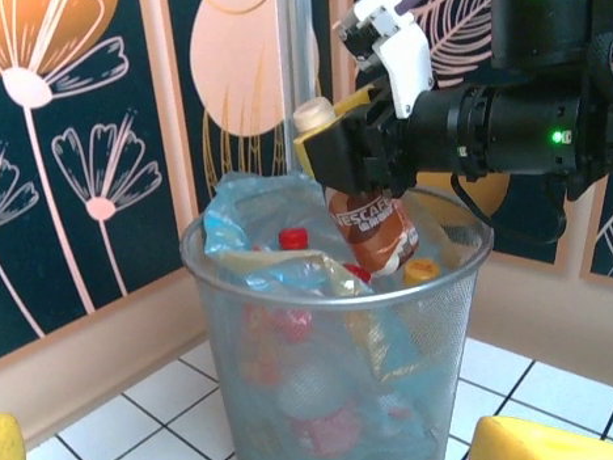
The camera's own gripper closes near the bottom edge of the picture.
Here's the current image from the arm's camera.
| TCP lateral offset to the red cap at column 292, row 239 | right by 0.052 m |
| lateral move to align with the brown bottle at column 372, row 226 | right by 0.105 m |
